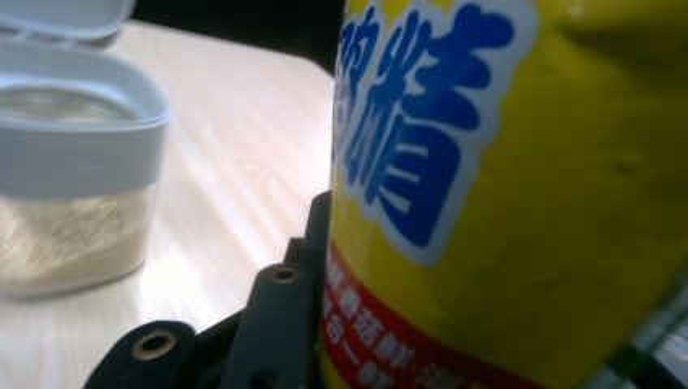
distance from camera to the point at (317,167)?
39.9 cm

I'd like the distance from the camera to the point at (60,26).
17.3 cm

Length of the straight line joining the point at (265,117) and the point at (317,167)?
10.8 cm

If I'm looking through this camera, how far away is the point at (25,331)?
16.4 cm

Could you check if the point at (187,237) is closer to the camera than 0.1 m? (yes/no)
no

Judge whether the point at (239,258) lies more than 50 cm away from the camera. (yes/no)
no

